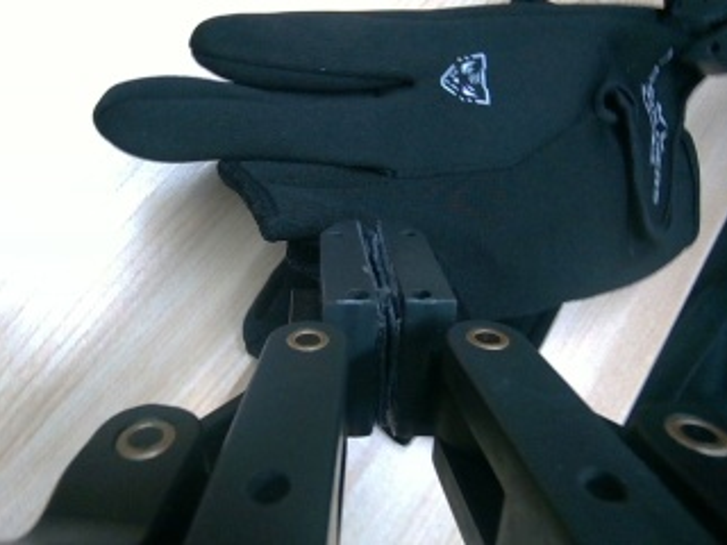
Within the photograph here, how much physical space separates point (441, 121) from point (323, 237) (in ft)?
0.262

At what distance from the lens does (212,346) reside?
0.158 meters

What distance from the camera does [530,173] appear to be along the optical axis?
18.4 centimetres

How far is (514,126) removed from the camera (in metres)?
0.181

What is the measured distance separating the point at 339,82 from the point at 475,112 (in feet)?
0.164

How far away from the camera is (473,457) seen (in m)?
0.078

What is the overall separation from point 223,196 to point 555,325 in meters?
0.139

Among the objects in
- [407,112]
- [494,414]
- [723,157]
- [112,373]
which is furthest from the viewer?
[723,157]

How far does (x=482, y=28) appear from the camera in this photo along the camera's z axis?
0.570 ft

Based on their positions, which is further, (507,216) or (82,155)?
(507,216)

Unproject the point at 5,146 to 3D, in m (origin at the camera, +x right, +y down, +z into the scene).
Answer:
(-0.112, -0.040, 0.146)

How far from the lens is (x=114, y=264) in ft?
0.498

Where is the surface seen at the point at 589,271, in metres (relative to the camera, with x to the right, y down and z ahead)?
(0.083, 0.000, 0.187)

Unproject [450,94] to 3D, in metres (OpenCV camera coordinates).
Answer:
(0.030, -0.062, 0.173)

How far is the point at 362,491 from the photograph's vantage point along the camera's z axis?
0.547 feet

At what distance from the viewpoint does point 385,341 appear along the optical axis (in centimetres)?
9.0

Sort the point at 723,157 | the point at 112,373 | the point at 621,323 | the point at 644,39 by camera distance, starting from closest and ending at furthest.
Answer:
the point at 112,373 → the point at 644,39 → the point at 621,323 → the point at 723,157

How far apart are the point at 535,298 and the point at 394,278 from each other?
99 mm

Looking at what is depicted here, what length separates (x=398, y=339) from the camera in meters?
0.089

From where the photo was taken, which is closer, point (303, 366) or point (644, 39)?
point (303, 366)

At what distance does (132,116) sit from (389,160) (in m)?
0.082

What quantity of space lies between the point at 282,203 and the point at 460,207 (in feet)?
0.210
